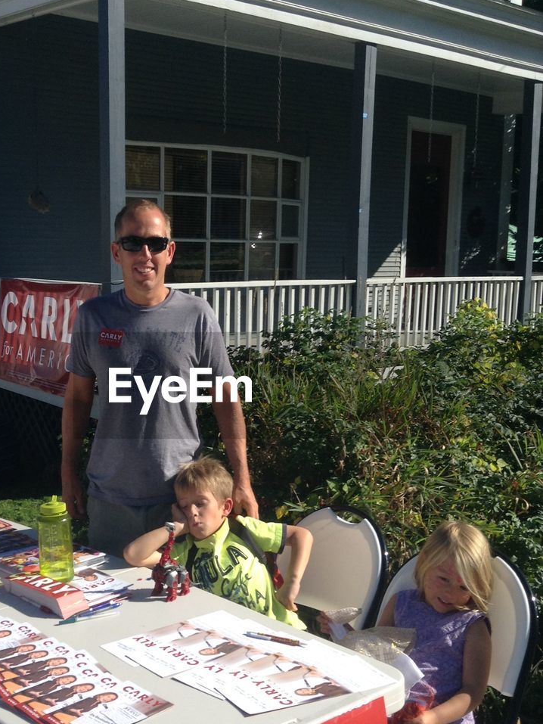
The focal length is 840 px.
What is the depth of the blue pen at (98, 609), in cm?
247.3
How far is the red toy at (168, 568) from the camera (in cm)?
259.0
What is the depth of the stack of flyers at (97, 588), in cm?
265.6
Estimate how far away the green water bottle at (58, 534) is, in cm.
270.9
